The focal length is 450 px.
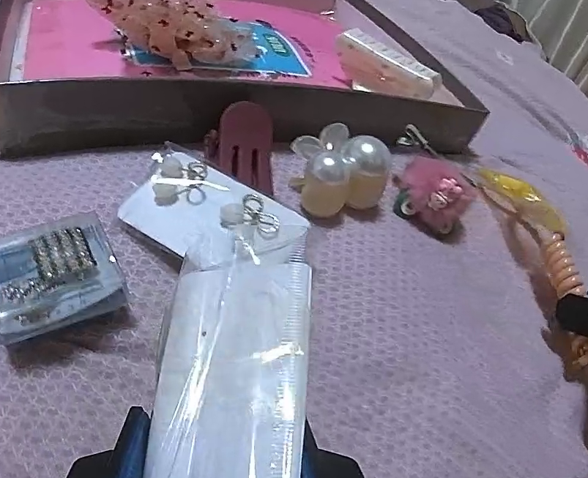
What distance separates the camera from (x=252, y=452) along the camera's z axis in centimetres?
9.1

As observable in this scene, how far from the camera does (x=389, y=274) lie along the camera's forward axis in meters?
0.198

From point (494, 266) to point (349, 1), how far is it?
304mm

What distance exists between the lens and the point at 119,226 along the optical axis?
0.538 feet

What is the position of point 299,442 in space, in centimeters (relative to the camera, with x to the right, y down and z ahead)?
(0.2, 4.6, 9.5)

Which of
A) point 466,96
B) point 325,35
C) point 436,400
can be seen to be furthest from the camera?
point 325,35

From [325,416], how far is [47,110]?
164 millimetres

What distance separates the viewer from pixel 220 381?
0.333ft

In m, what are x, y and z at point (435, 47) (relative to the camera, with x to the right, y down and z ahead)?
(0.164, -0.217, 0.459)

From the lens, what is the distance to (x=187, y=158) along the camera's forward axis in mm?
176

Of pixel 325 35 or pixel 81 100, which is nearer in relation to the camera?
pixel 81 100

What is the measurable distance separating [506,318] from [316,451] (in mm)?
156

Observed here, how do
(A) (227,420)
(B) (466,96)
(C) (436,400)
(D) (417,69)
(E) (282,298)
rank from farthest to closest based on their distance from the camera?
(B) (466,96), (D) (417,69), (C) (436,400), (E) (282,298), (A) (227,420)

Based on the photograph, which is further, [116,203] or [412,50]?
[412,50]

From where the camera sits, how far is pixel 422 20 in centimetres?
53.8

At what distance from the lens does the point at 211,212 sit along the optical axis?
164mm

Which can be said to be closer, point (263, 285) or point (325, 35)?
point (263, 285)

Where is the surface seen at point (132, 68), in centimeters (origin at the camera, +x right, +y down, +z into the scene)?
(-9.0, -10.5, 24.4)

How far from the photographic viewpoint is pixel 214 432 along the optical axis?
0.093 m

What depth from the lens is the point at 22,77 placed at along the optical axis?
21.4 cm

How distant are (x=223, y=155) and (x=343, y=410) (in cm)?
11.5

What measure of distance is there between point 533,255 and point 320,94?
0.161m

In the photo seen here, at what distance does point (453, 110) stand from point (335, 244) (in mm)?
140
